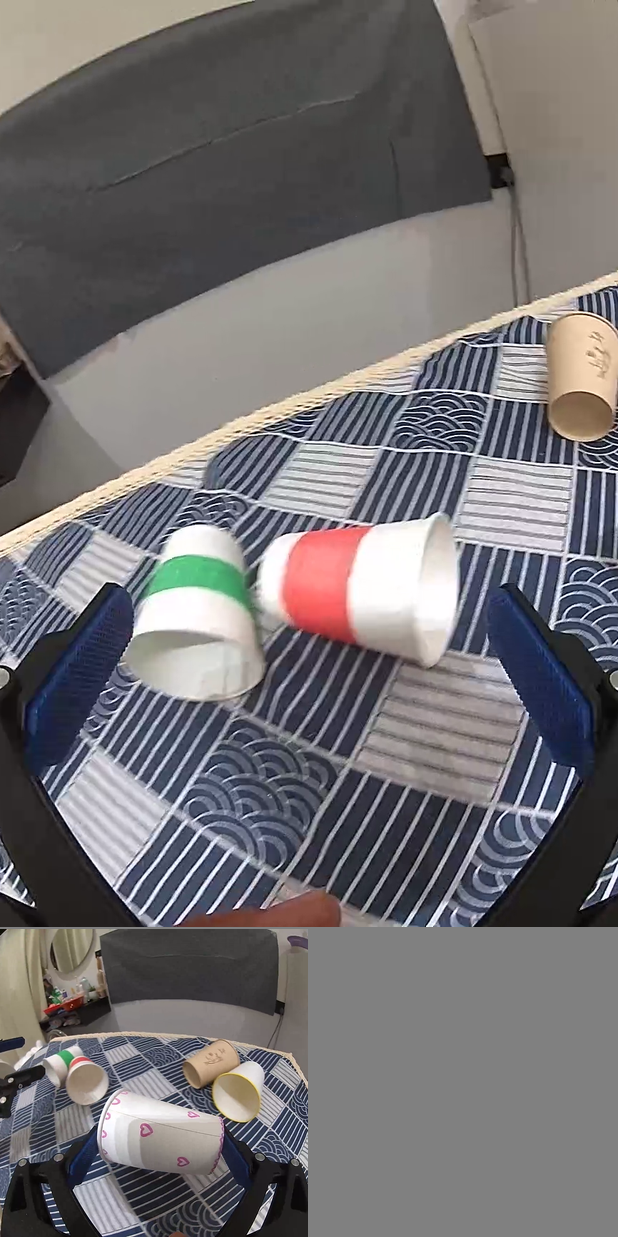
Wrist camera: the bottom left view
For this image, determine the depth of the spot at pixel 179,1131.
0.093 meters
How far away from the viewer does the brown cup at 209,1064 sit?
0.213 meters
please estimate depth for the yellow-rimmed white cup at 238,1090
0.170 meters
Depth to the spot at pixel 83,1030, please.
1.203 meters
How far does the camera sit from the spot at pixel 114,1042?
0.402 meters
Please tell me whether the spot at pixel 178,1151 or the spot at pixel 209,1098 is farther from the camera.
the spot at pixel 209,1098
